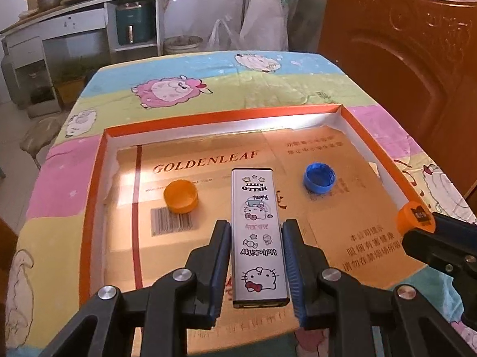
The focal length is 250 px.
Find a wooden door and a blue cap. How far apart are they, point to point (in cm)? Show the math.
Wooden door: pixel (444, 0), depth ~ 38.4 cm
Blue cap: pixel (319, 177), depth ~ 24.1 cm
Difference across the image ~ 57.1 cm
Depth difference = 38.4 - 24.1 = 14.3 cm
Straight-line distance = sqrt(difference across the image**2 + depth difference**2) = sqrt(57.1**2 + 14.3**2) = 58.9 cm
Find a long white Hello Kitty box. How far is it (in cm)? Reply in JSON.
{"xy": [257, 236], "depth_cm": 11.7}
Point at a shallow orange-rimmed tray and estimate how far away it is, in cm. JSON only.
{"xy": [219, 122], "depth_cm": 28.3}
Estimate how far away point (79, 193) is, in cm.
21.0
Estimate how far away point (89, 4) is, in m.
0.97
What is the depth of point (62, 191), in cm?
20.8
